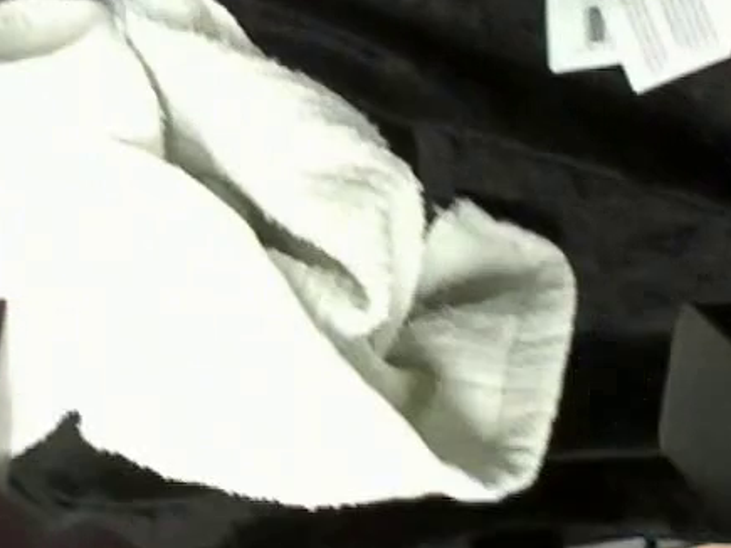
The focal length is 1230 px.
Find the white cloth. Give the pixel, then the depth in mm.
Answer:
(74, 234), 323 mm

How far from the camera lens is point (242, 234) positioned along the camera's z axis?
1.044ft

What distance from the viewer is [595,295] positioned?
1.301 feet

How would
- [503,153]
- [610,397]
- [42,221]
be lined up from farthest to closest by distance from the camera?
1. [610,397]
2. [503,153]
3. [42,221]

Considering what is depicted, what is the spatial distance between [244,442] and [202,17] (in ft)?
0.38

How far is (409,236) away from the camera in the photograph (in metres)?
0.34

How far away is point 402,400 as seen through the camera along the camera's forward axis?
350 mm

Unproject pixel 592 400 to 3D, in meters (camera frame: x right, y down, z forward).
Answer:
(0.068, 0.038, 0.410)

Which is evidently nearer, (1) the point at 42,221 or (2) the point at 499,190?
(1) the point at 42,221

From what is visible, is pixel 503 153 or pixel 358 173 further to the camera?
pixel 503 153

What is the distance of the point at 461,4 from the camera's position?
0.34 m

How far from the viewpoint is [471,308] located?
374mm

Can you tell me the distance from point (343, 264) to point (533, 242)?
0.210 ft

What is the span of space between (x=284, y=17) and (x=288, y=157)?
4.0cm

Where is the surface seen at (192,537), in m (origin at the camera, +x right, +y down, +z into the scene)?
(-0.063, 0.094, 0.448)

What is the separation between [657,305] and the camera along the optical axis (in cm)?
39.8

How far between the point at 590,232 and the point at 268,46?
0.11 m

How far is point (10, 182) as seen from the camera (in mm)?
320
